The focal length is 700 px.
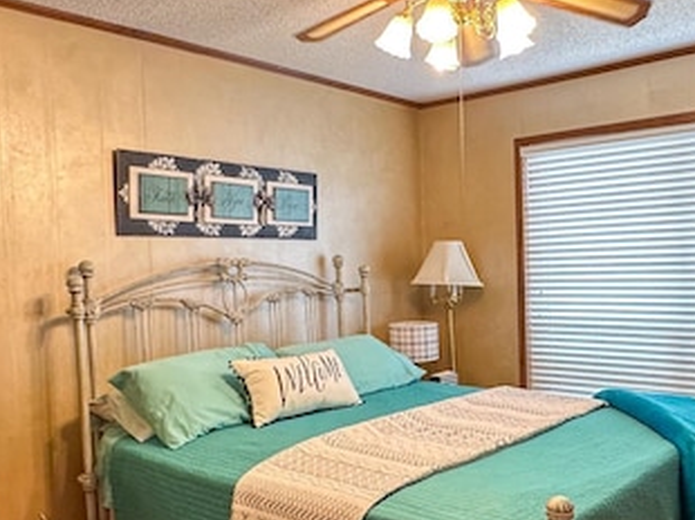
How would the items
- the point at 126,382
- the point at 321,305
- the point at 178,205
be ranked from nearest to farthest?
the point at 126,382 < the point at 178,205 < the point at 321,305

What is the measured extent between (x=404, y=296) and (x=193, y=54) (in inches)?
82.6

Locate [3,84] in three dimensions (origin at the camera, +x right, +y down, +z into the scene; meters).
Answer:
(-1.40, -0.71, 3.05)

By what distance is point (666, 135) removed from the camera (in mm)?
3807

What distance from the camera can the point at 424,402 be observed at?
3.30 m

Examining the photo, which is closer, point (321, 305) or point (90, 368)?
point (90, 368)

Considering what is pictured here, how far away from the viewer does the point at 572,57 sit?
3.85 meters

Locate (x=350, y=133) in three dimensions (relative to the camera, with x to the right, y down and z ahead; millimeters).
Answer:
(37, -788, 4490)

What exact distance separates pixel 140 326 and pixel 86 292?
359 millimetres

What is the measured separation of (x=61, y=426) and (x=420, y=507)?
1.93 m

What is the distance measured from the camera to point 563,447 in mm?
2392

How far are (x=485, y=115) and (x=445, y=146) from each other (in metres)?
0.37

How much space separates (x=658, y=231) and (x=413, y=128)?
1.87m

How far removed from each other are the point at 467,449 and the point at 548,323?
2182 mm

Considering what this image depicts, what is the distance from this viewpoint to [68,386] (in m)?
3.19

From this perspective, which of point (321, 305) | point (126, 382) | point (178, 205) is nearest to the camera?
point (126, 382)

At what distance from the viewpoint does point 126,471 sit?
279 cm

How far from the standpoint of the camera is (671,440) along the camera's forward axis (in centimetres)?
241

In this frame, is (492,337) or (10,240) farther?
(492,337)

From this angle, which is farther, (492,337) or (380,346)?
(492,337)

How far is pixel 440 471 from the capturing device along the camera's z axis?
2160mm

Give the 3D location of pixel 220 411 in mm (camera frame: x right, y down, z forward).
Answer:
(-515, 632, 2941)

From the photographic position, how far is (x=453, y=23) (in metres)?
2.21
